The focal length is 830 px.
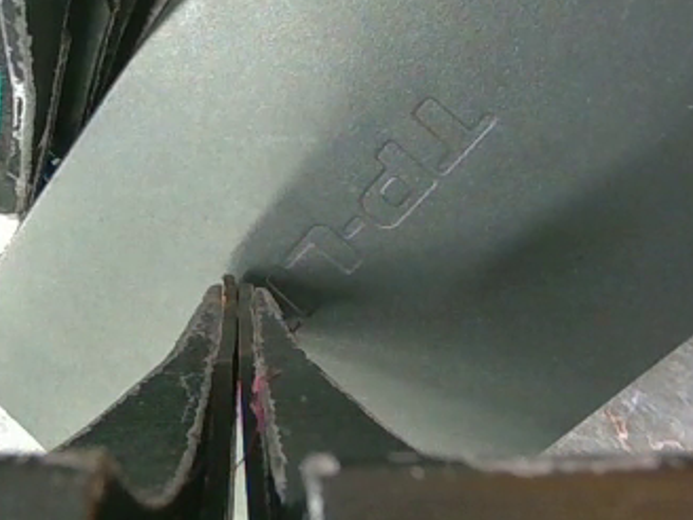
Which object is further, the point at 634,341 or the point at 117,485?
the point at 634,341

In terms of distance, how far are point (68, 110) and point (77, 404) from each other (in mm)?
62

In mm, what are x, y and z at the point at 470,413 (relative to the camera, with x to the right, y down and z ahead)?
(21, 26, 150)

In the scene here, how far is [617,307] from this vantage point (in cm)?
13.8

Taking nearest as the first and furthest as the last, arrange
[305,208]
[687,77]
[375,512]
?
[375,512] → [687,77] → [305,208]

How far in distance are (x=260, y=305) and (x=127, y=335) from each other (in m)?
0.043

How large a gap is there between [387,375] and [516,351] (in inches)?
0.89

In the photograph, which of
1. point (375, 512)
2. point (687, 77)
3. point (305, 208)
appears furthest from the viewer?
point (305, 208)

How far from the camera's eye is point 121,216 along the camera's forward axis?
0.153 m

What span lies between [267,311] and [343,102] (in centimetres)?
3.6

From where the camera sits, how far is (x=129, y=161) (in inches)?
5.84

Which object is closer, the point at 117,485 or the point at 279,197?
the point at 117,485

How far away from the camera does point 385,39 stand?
5.11 inches

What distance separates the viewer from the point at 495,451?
0.499ft

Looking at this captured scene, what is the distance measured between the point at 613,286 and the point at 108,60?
0.319 feet

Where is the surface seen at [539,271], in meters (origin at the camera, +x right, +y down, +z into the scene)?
(0.031, 0.002, 0.138)

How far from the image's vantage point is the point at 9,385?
175 millimetres

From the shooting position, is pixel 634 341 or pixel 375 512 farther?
pixel 634 341

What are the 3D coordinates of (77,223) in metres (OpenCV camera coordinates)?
(-0.052, -0.007, 0.156)

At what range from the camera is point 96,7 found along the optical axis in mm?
138

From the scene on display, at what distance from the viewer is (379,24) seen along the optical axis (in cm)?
12.9

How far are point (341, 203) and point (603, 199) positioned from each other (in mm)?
41

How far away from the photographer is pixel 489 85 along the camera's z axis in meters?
0.129
